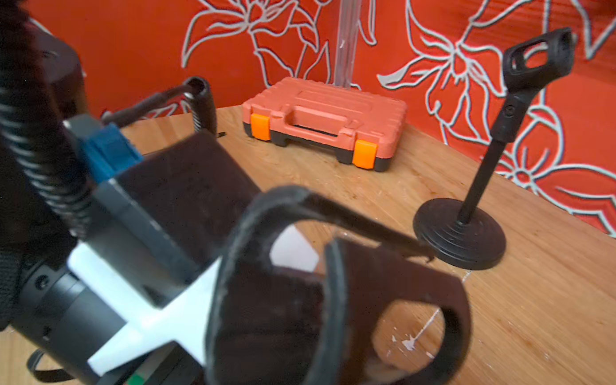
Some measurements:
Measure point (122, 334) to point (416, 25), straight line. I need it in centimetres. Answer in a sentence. Point (122, 334) and point (416, 25) are 70 centimetres apart.
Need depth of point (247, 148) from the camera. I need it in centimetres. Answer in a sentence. Point (247, 148) lies at roughly 52 centimetres from the camera.
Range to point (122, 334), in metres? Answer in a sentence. The estimated depth of point (122, 334) from the camera is 0.09 metres.
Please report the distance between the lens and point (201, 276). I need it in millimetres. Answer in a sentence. Point (201, 276) lies at roughly 62 millimetres from the camera.
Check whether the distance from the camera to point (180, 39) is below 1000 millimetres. Yep
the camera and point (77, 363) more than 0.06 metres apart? Yep
